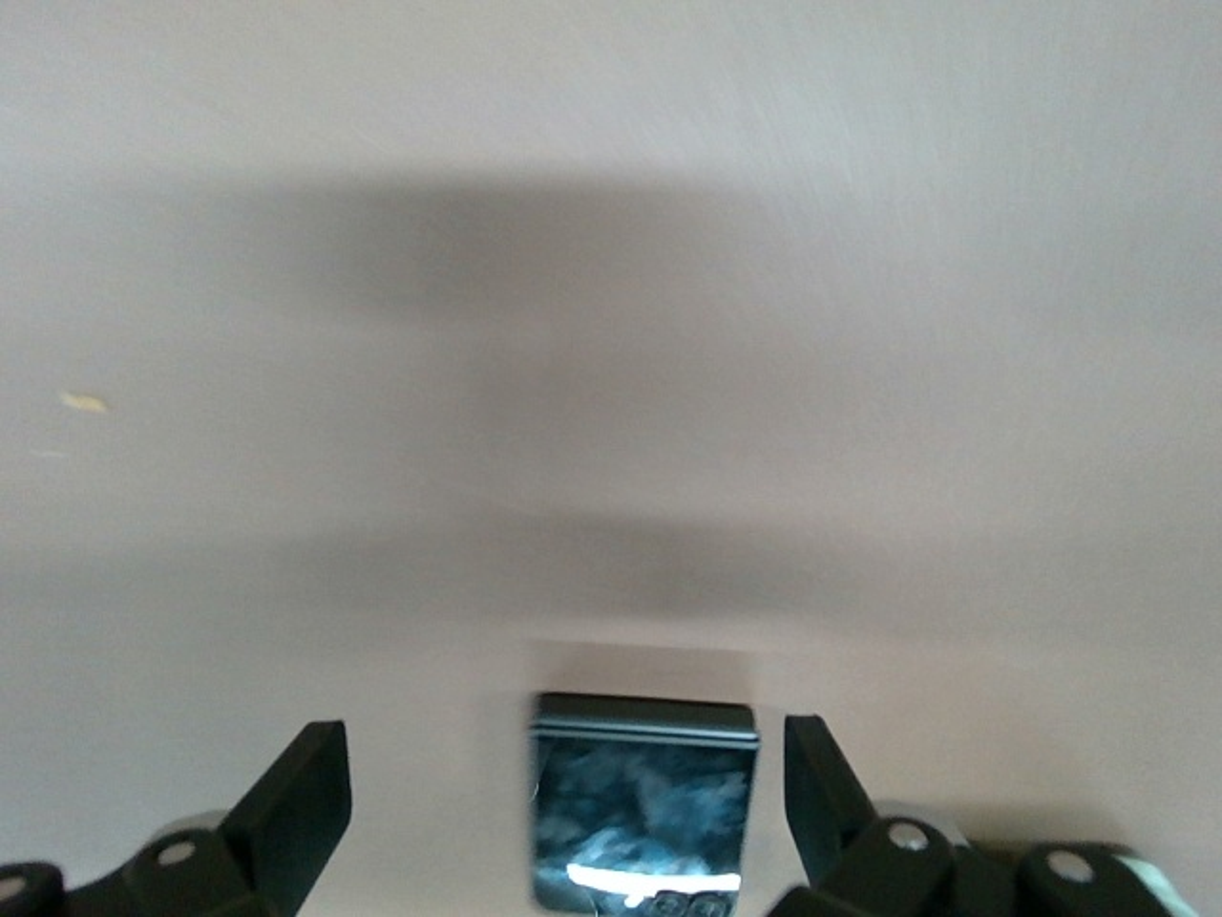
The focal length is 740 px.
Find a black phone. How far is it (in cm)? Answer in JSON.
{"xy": [642, 778], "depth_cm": 24.2}
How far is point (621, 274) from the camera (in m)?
0.20
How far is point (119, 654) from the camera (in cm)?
24.6
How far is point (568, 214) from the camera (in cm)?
19.3
